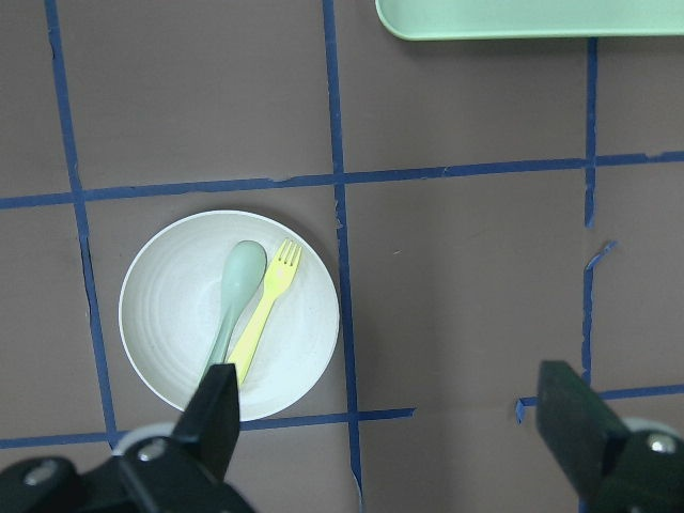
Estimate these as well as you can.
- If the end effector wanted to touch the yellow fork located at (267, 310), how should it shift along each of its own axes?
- 3.8in left / 3.0in down / 11.6in forward
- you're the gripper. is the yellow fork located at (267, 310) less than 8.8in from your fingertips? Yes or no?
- No
